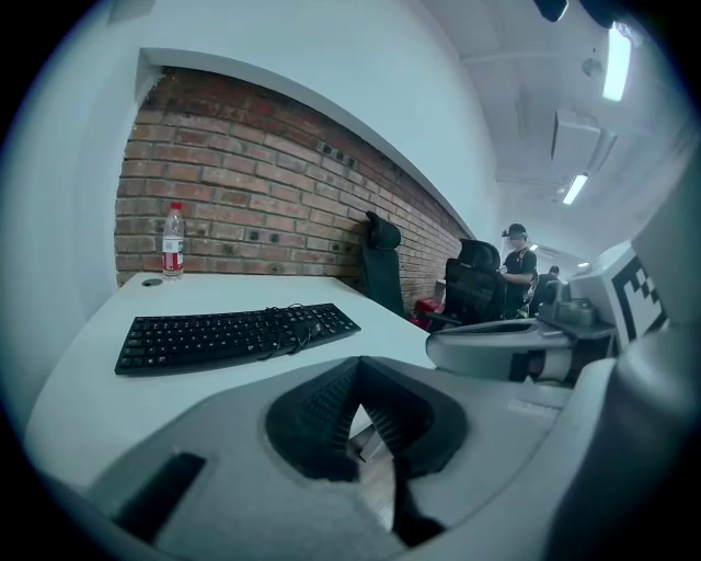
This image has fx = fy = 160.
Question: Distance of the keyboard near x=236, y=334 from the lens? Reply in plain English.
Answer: From the lens, the keyboard near x=236, y=334 is about 23.3 centimetres away.

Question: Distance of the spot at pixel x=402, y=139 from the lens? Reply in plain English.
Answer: From the lens, the spot at pixel x=402, y=139 is about 63.4 centimetres away.

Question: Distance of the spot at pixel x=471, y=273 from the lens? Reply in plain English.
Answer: From the lens, the spot at pixel x=471, y=273 is about 94.8 centimetres away.

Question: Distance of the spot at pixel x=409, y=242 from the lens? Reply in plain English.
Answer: From the lens, the spot at pixel x=409, y=242 is about 115.9 centimetres away.

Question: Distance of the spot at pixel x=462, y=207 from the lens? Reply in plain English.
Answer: From the lens, the spot at pixel x=462, y=207 is about 133.4 centimetres away.

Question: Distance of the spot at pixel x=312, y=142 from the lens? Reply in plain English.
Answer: From the lens, the spot at pixel x=312, y=142 is about 54.0 centimetres away.

